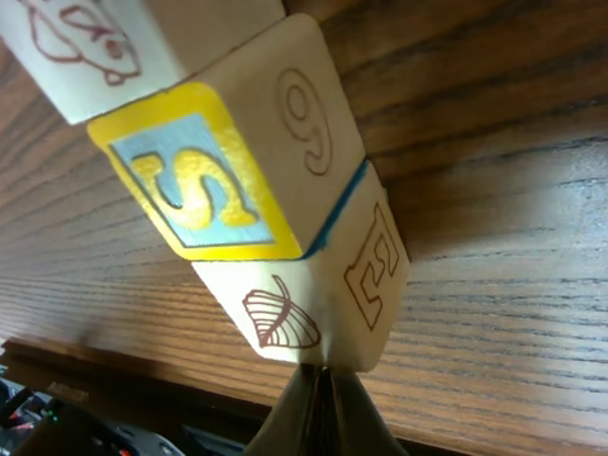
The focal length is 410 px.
How far off is the sketch block at (123, 37) from the leaf block at (288, 316)? A rough figure will do.
Answer: 2 inches
How far off is point (6, 114) from point (535, 80)?
A. 6 inches B. 4 inches
Answer: A
How far off is point (218, 366) from point (84, 195)?
A. 2 inches B. 4 inches
Answer: B
